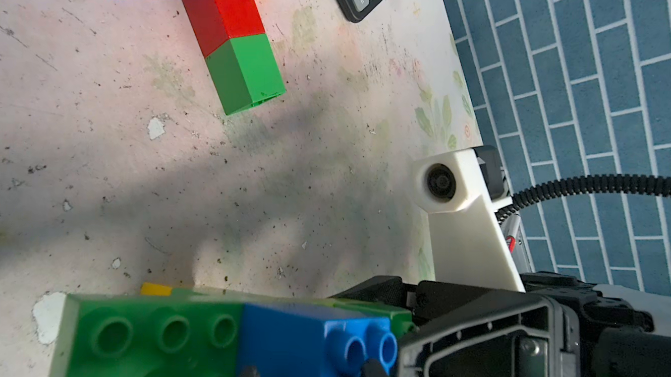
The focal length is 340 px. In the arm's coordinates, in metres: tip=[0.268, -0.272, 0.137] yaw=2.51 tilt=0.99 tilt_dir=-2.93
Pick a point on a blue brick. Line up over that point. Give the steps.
Blue brick: pixel (297, 350)
Where the gripper would land: (309, 365)
Offset right in the image ≈ -0.004 m
Offset up in the image ≈ 0.004 m
Image right, in the arm's axes = (cos(yaw), sin(yaw)) = (cos(2.51), sin(2.51)) = (-0.807, 0.590)
Image up, in the arm's axes = (-sin(yaw), cos(yaw)) = (-0.590, -0.807)
Move = offset right * image right + offset up * image up = -0.004 * (-0.807, 0.590) + 0.004 * (-0.590, -0.807) = (0.001, -0.006) m
New position = tip + move = (0.268, -0.272) + (0.001, -0.006) = (0.269, -0.278) m
Distance to move = sqrt(0.001^2 + (-0.006)^2) = 0.006 m
Lined up before moving (within 0.02 m)? 0.006 < 0.02, so yes
